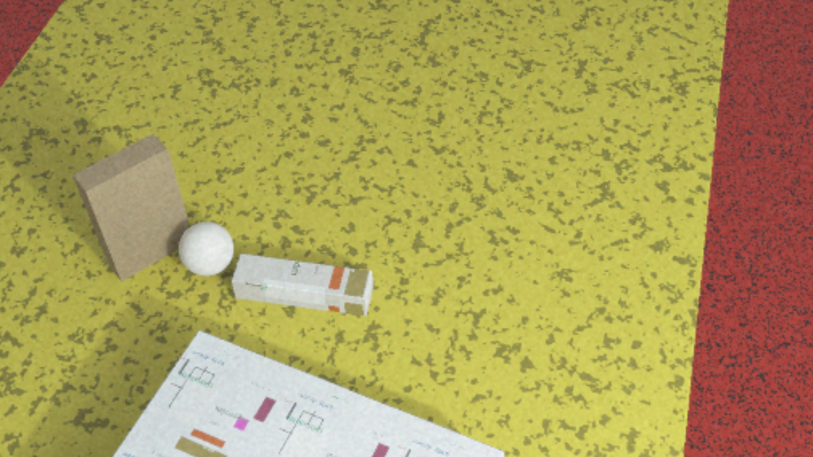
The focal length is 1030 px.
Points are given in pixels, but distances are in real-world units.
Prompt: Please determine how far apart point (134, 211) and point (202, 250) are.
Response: 63 millimeters

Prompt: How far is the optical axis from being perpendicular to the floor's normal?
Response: 51 degrees

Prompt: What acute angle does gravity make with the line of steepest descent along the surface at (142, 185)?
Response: 0 degrees

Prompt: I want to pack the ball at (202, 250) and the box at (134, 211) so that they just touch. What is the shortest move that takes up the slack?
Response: 9 millimeters

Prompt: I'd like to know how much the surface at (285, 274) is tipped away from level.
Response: 0 degrees

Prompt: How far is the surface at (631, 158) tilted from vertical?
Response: 90 degrees

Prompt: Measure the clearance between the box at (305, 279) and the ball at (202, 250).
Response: 9 millimeters

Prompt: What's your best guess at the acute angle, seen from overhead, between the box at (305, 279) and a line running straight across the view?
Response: 10 degrees

